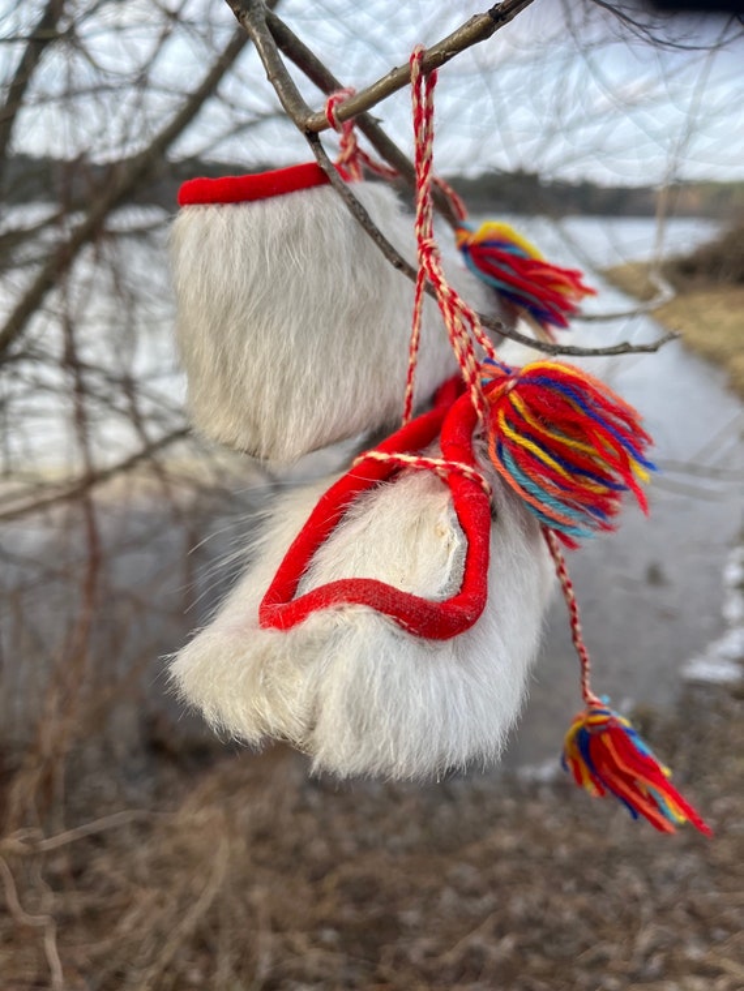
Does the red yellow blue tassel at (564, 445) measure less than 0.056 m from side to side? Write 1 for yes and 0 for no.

1

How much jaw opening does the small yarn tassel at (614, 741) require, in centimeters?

2.6 cm, roughly.

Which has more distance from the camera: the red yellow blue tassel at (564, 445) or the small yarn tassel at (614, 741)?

The small yarn tassel.

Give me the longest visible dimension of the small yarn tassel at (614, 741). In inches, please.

It comes to about 4.3 in.

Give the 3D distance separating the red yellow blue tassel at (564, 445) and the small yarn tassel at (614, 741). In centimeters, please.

About 12.4 cm apart.

